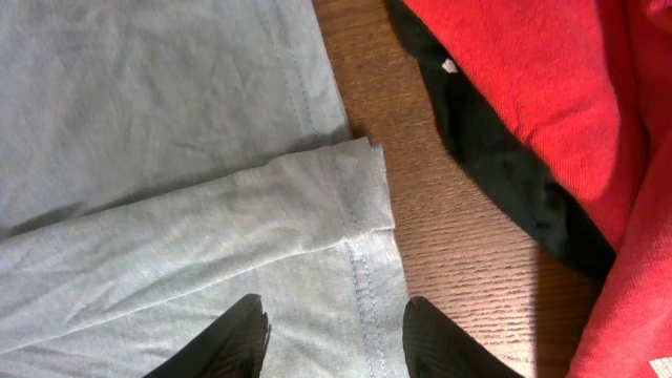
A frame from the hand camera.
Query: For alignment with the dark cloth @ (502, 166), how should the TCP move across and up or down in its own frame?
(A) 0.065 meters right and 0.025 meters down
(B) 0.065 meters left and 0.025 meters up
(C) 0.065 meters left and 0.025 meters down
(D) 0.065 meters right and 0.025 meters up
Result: D
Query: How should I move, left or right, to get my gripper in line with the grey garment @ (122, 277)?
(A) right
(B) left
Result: B
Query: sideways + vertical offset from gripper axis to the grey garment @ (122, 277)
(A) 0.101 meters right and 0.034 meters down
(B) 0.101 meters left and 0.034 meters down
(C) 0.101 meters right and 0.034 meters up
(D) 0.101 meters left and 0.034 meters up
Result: B
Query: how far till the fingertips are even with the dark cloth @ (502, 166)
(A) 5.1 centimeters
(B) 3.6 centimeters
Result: A
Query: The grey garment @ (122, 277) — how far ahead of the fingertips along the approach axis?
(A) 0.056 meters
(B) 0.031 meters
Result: A
